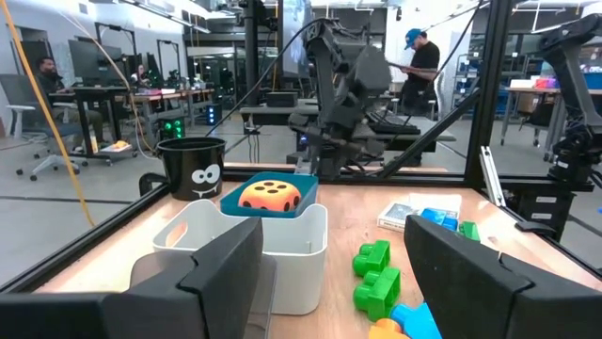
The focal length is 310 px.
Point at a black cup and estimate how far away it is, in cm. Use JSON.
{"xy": [191, 155], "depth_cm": 55.4}
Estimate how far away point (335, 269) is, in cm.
42.2
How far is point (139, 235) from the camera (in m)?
0.50
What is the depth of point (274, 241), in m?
0.43
